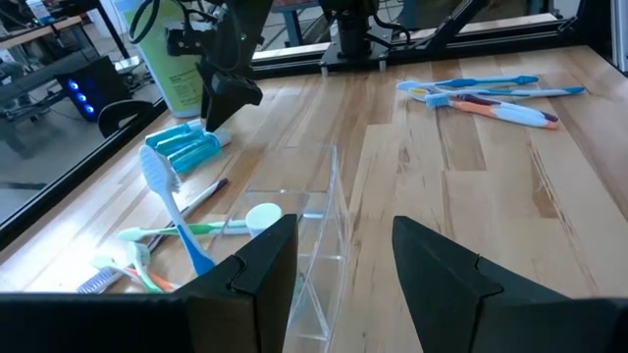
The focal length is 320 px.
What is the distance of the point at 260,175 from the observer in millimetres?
401

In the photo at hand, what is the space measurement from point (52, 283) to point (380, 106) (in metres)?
0.45

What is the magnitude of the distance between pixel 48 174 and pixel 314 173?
328.1 cm

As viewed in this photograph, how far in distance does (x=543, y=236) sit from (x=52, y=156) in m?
3.83

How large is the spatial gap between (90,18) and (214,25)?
4584 millimetres

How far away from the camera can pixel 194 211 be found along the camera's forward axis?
37.1cm

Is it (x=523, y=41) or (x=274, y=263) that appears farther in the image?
(x=523, y=41)

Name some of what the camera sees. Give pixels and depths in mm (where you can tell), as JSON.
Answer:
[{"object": "blue toothbrush", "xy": [169, 201], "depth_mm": 196}, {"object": "small clear see-through plastic cup", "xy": [309, 221]}]

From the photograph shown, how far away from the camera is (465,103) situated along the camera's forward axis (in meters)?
0.41

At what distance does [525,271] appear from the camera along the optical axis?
232 millimetres

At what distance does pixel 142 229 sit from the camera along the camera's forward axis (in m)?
0.35

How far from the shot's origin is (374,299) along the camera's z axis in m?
0.24

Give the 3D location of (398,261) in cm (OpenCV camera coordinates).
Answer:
(2.6, 2.6, 9.9)

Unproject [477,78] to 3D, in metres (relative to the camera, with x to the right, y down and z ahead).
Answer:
(0.233, -0.144, 0.455)

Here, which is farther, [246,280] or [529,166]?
[529,166]

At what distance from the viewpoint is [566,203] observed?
27.0 centimetres

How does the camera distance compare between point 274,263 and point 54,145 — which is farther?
point 54,145

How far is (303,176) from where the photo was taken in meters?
0.38
